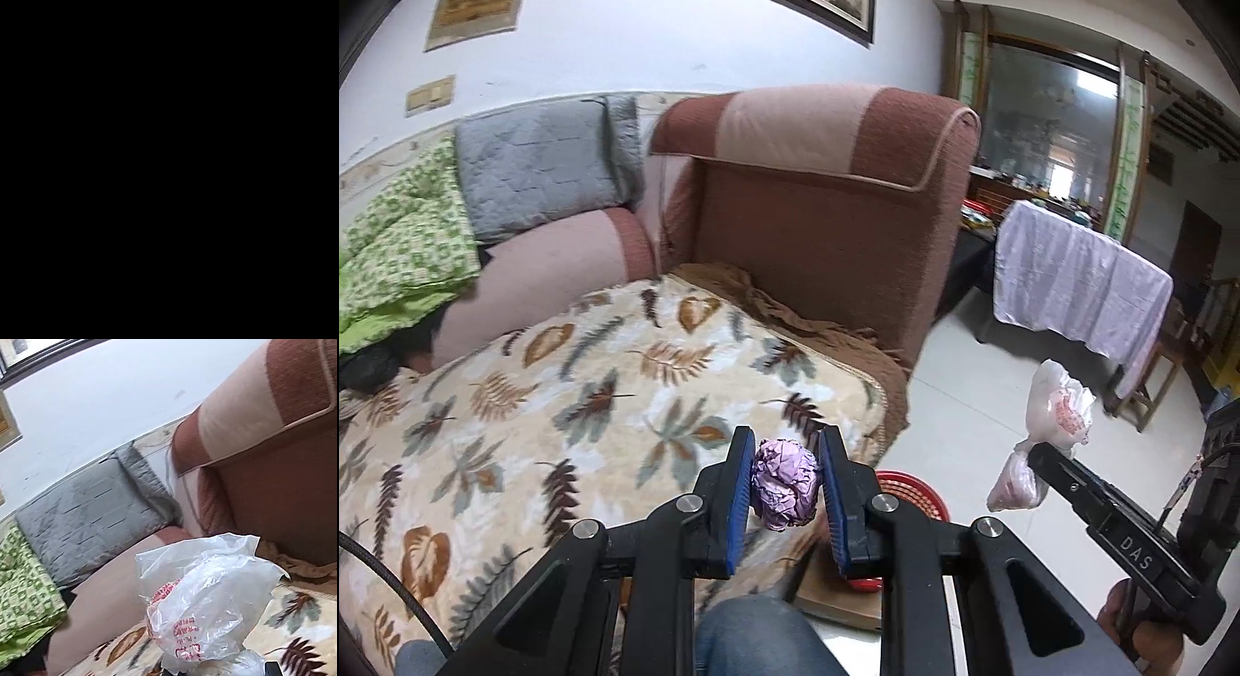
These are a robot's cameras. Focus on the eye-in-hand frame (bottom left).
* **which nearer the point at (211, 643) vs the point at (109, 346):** the point at (211, 643)
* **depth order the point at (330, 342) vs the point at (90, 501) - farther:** the point at (90, 501)
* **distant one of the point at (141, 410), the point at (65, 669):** the point at (141, 410)
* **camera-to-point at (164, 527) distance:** 122.4 cm
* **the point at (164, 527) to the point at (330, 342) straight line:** 91.9 cm
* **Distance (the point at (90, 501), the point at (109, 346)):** 79.7 cm
